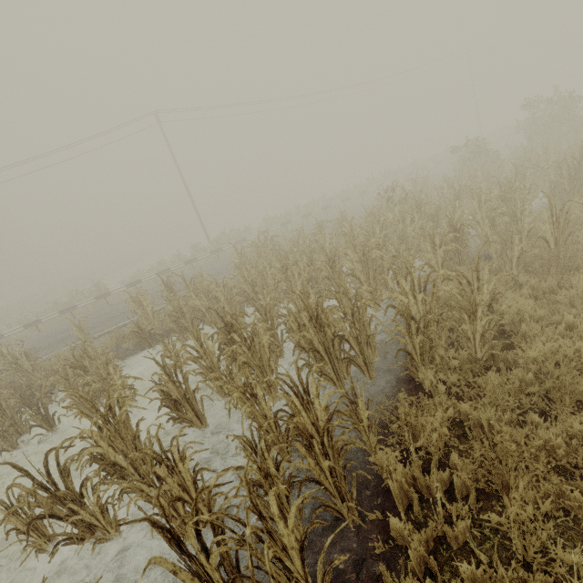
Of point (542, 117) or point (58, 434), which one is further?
point (542, 117)

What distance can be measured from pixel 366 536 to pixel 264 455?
1270 millimetres

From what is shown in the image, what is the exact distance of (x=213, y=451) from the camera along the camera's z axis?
4910 millimetres

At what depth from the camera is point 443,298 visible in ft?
18.8

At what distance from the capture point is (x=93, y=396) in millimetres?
7285

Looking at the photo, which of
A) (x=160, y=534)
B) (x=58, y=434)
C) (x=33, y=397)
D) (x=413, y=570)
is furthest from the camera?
(x=33, y=397)

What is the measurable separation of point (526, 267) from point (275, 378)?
5.76m

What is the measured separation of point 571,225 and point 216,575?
9.13m

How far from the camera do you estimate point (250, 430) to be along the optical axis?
313cm

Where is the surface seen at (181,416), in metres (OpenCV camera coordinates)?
(-1.96, 2.24, 5.21)

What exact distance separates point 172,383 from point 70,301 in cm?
2108

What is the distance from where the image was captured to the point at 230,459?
461 cm

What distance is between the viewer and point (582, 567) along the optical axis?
7.16 feet

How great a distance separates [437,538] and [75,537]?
4132 millimetres

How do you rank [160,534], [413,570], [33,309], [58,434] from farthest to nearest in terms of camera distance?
[33,309]
[58,434]
[413,570]
[160,534]

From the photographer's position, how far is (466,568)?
2295mm

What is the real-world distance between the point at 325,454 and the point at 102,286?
22.5m

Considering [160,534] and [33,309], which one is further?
[33,309]

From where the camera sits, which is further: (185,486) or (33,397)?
(33,397)

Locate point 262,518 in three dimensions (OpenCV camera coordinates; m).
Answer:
(-0.20, 1.62, 2.08)

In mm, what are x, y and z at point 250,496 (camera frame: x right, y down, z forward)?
(-285, 1436, 2047)

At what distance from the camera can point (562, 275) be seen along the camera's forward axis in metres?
5.36

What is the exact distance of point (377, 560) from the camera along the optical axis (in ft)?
8.93
